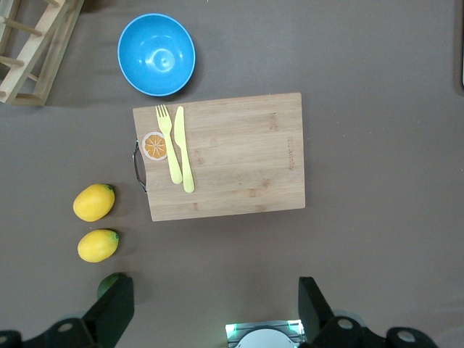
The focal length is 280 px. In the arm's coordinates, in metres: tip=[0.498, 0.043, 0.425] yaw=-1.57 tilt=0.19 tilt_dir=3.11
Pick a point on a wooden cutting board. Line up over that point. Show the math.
Wooden cutting board: pixel (239, 155)
Spot straight below the gripper: (230, 151)
Gap right in the picture ≈ 0.019 m
Gap up in the picture ≈ -0.008 m
Picture right, in the arm's axes = (cos(yaw), sin(yaw)) = (cos(-1.57), sin(-1.57)) = (0.001, -1.000)
Picture up, in the arm's axes = (-sin(yaw), cos(yaw)) = (1.000, 0.001)
Move = gap right · picture right + gap up · picture up = 0.019 · (0.001, -1.000) + (-0.008) · (1.000, 0.001) = (-0.008, -0.019) m
Goal = tip + move = (0.498, 0.043) + (-0.008, -0.019) = (0.490, 0.024) m
Distance to move = √((-0.008)² + (-0.019)²) = 0.021 m
Lined up before the move (within 0.02 m)? 0.021 ≥ 0.02, so no
